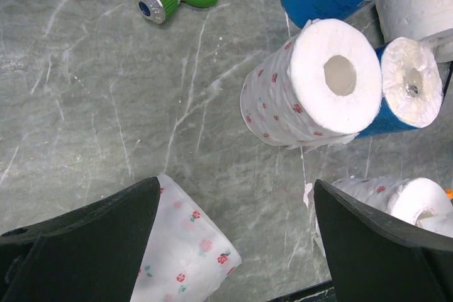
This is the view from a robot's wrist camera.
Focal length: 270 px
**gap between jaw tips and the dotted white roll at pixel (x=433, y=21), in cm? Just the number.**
38.5

